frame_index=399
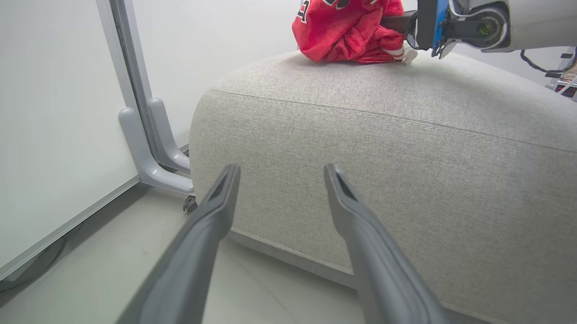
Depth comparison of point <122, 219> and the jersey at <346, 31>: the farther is point <122, 219>.
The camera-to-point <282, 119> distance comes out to 257 mm.
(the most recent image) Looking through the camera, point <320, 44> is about 292 mm away.
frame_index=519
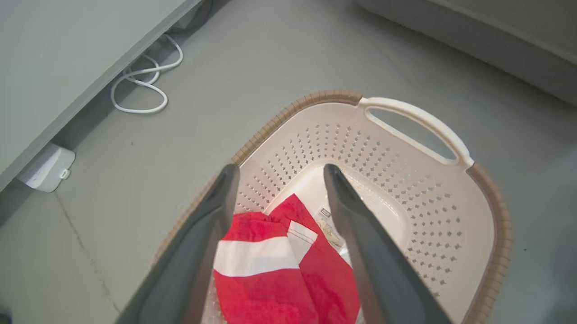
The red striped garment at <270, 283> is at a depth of 246 mm.
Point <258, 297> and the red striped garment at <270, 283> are 19 mm apart.
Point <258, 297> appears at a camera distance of 239 mm.
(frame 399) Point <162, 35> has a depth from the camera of 511 mm.
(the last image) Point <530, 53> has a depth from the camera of 281 mm.
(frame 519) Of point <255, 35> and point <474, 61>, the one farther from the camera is point <255, 35>.
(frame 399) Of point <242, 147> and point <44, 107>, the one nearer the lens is point <242, 147>.
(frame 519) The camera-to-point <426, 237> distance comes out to 262 mm.
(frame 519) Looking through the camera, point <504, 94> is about 368 mm away.
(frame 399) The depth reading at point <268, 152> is 267 mm.
